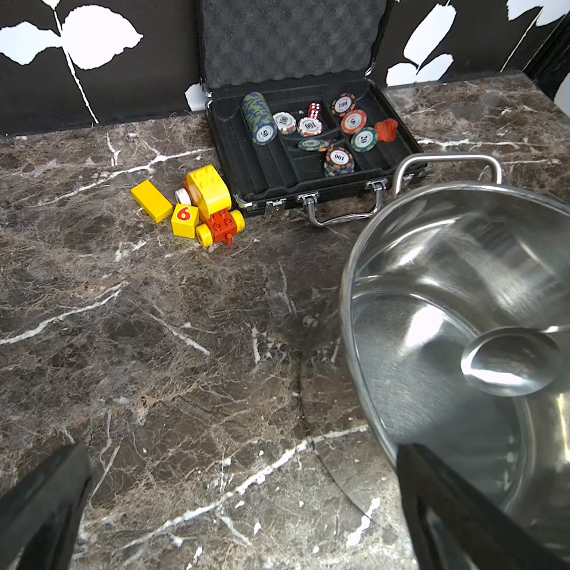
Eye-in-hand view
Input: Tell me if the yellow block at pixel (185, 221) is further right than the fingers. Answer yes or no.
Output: No.
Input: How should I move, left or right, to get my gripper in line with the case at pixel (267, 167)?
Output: right
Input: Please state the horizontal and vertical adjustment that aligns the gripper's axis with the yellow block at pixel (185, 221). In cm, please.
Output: left: 7.1, down: 3.6
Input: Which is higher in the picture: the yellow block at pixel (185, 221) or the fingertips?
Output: The yellow block at pixel (185, 221).
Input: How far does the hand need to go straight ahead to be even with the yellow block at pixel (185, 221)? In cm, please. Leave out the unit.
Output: 32.9
